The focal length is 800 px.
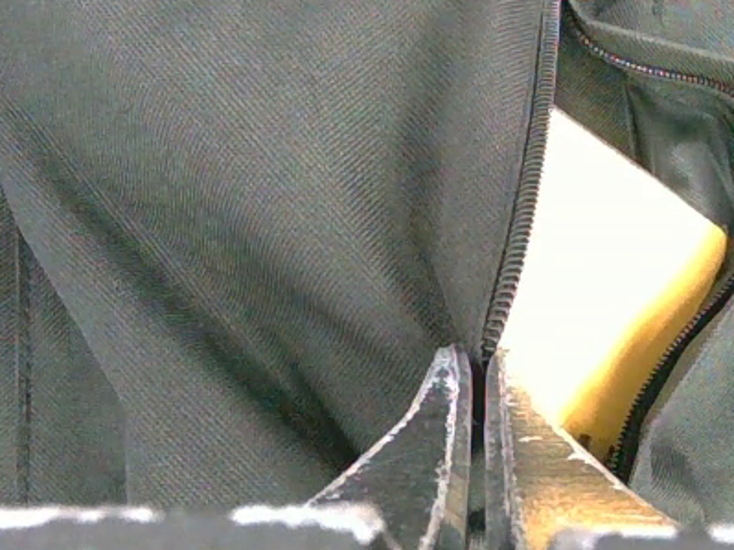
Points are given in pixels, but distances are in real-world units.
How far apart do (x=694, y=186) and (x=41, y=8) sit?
176mm

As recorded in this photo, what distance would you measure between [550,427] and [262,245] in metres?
0.079

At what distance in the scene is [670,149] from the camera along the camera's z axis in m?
0.231

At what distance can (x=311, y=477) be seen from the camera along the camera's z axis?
0.542 feet

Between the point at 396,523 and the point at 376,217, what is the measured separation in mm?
90

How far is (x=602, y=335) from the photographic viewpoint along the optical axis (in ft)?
0.653

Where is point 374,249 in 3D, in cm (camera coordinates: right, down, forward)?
(0.2, -0.5, 15.6)

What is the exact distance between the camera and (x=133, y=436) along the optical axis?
17.0 cm

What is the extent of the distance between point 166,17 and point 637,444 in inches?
5.89

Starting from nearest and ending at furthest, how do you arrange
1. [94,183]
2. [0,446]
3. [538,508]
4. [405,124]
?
1. [538,508]
2. [405,124]
3. [94,183]
4. [0,446]

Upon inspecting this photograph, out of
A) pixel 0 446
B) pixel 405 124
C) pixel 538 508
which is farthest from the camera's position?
pixel 0 446

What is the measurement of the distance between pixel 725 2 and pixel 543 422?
18.8 cm

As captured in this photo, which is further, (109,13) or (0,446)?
(0,446)

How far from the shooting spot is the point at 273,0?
171 mm

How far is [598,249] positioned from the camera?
7.92 inches

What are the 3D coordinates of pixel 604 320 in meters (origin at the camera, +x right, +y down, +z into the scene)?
(0.062, 0.012, 0.199)

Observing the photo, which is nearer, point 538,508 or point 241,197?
point 538,508

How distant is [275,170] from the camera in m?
0.161

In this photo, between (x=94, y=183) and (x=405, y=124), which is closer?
(x=405, y=124)

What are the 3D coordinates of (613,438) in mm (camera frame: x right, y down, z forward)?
(65, 43, 202)

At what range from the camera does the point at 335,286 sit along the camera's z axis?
157mm

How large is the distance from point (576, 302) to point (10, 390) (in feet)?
0.486

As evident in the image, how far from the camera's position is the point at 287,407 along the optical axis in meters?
0.170
